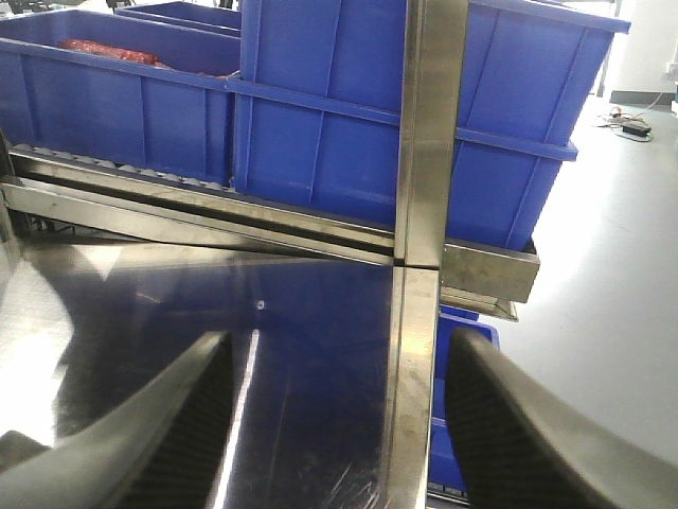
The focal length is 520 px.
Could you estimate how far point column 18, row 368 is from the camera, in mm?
508 mm
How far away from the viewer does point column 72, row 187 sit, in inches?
31.1 in
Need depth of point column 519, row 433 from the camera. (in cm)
8.0 cm
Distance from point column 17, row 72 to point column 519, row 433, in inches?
37.1 in
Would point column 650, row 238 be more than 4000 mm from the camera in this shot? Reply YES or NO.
NO
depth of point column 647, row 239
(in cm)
244.5 cm
